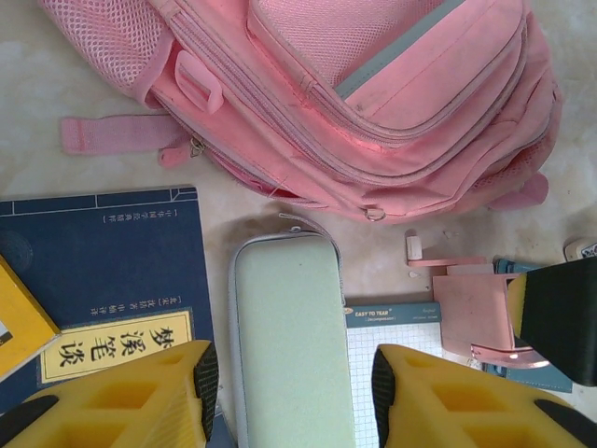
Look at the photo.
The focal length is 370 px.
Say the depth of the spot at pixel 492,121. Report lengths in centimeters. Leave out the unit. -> 27.7
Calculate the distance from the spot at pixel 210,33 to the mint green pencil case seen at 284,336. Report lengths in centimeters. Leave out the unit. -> 18.0
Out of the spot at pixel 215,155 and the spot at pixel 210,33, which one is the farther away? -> spot at pixel 215,155
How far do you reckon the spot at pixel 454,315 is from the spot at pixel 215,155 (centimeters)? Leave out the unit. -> 21.6
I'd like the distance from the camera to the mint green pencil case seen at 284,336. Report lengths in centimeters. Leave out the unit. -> 23.2
